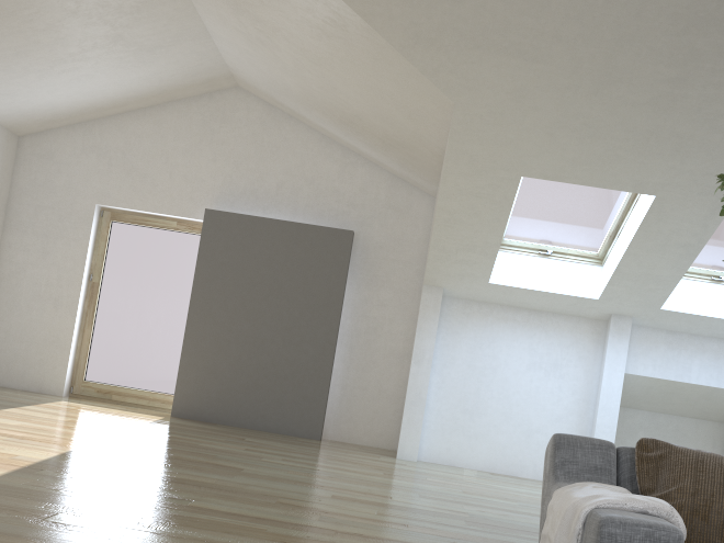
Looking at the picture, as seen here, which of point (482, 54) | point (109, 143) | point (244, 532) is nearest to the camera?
point (244, 532)

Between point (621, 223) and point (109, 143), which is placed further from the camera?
point (109, 143)

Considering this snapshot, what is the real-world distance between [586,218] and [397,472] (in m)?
2.84

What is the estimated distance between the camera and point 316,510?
5.22 metres

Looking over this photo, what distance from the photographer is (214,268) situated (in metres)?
10.4

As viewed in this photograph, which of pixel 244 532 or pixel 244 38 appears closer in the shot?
pixel 244 532

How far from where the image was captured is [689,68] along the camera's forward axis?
6.31 metres

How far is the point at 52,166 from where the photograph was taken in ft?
35.7

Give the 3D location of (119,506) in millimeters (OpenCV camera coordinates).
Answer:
(-1115, 1077, 4412)

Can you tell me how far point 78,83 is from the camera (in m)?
9.77

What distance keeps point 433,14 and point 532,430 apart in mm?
4730

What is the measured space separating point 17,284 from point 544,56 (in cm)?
679

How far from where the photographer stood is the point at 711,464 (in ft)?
9.47

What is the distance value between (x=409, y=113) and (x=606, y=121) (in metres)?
1.70

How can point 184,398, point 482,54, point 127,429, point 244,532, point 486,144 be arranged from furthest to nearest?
point 184,398 → point 127,429 → point 486,144 → point 482,54 → point 244,532

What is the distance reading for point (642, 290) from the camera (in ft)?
29.4

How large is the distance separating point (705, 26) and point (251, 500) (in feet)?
12.8

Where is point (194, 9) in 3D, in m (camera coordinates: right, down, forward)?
(-1.46, -2.29, 8.65)

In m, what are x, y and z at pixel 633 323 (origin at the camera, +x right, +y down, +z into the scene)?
(2.67, 0.51, 9.57)

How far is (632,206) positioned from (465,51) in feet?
8.60

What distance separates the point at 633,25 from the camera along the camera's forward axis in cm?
607

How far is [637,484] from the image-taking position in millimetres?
2961

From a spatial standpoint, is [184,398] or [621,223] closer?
[621,223]
